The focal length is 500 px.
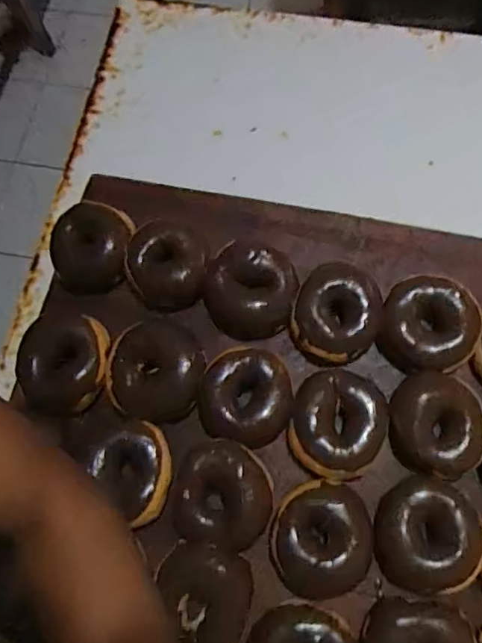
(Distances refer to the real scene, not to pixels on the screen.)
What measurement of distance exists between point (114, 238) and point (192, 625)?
0.39 m

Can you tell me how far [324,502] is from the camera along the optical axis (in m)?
0.45

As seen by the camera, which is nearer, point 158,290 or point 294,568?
point 294,568

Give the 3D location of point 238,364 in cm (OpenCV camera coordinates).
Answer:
(-0.2, 4.2, 49.0)

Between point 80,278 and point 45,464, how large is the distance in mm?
267

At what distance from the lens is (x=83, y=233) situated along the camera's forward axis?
55.0 cm

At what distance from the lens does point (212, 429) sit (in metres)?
0.48

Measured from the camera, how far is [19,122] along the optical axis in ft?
5.31

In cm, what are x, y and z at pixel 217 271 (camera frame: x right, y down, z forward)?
(-2.4, -5.1, 52.1)

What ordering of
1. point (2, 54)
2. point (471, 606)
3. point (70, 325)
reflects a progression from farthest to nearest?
point (2, 54)
point (70, 325)
point (471, 606)

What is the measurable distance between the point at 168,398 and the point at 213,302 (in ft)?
0.36

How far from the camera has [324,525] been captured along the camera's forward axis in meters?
0.45

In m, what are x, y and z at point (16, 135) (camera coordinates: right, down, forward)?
(-0.704, -0.583, 1.617)

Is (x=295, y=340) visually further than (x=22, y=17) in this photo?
No

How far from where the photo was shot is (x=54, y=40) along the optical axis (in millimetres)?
1666

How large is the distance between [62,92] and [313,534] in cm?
164.6

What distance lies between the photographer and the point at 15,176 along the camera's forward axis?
1.65 meters

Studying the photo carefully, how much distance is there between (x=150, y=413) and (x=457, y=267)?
0.36 metres

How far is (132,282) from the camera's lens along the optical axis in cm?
54.2

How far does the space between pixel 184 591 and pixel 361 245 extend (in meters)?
0.39

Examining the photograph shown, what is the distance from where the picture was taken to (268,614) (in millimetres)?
436

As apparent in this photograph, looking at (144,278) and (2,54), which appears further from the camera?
(2,54)

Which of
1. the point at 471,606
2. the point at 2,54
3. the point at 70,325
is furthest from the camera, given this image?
the point at 2,54
